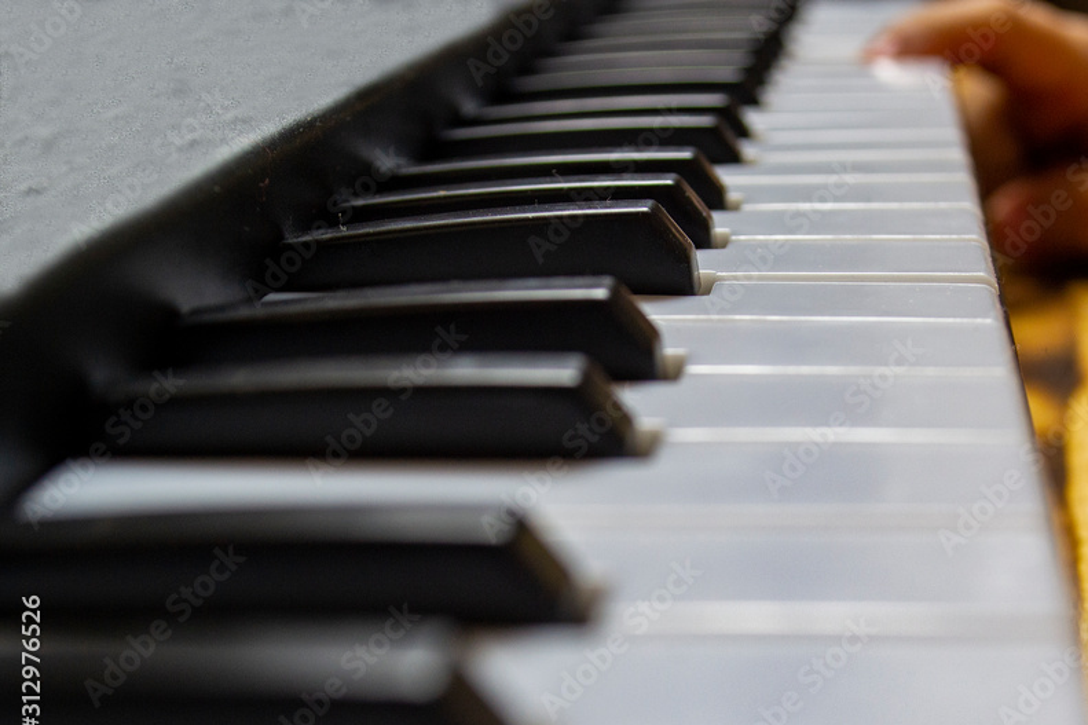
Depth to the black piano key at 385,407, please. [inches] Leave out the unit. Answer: 9.9
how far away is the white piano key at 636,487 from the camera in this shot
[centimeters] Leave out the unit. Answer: 24.4
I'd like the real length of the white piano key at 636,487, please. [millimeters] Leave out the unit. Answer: 132
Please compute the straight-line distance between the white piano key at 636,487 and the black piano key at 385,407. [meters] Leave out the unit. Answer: 0.038
